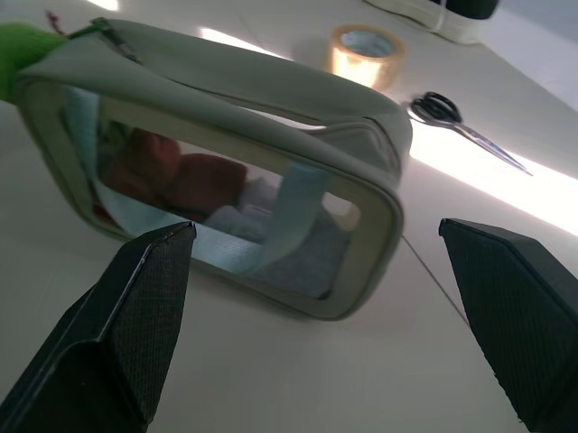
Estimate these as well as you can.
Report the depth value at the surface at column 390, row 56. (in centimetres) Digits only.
46.7

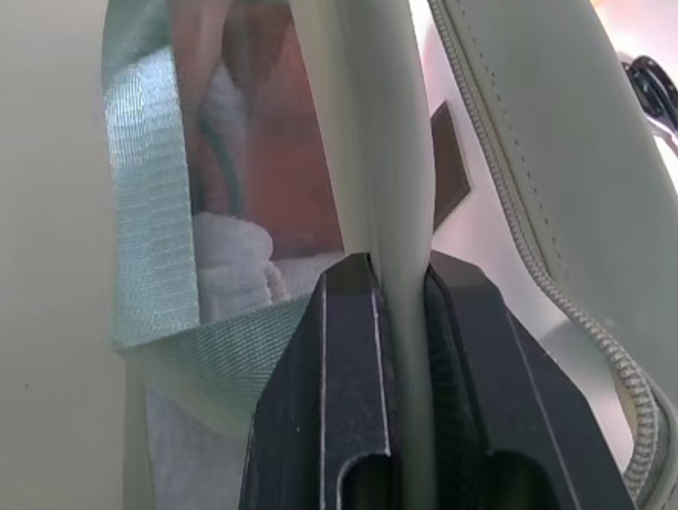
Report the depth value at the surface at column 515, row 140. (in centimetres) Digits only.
11.6

